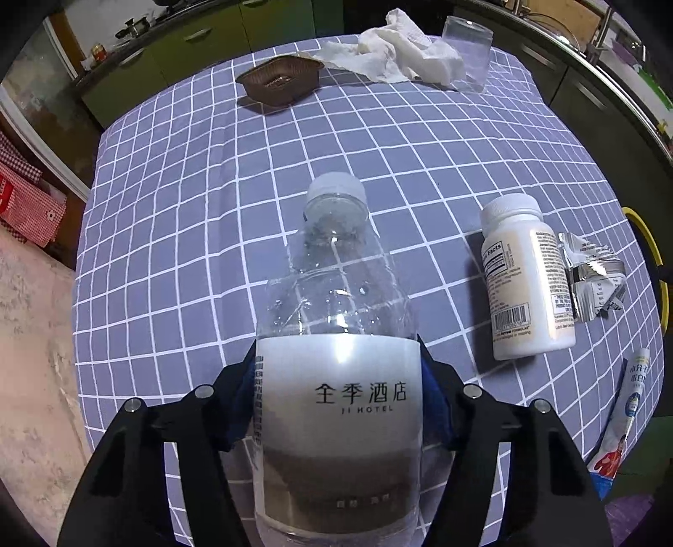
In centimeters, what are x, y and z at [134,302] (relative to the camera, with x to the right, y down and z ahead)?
(-14.0, 1.8, 14.3)

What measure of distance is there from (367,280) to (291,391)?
0.05 meters

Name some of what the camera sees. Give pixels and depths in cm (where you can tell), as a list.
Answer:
- sachet [623, 417]
- checked tablecloth [202, 177]: 17.3 cm
- clear water bottle [337, 337]
- crumpled silver wrapper [593, 278]

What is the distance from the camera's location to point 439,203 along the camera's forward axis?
0.15 m

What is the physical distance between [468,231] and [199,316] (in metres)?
0.17

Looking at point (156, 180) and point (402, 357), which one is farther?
point (156, 180)

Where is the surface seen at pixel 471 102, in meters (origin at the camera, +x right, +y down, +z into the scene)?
(0.142, -0.180, 0.194)

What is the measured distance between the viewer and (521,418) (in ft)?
0.20

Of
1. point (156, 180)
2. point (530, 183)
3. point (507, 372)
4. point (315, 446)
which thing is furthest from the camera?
point (156, 180)

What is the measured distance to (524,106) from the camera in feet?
0.65

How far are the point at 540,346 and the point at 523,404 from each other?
0.182 feet

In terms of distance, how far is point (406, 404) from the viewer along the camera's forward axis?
7.1 cm

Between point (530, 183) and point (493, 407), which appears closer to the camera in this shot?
point (493, 407)

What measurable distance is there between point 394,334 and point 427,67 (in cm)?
26.8

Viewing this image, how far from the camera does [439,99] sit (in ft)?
0.64

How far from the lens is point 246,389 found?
0.276 ft

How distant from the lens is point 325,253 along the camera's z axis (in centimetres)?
9.8

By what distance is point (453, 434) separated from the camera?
0.06m
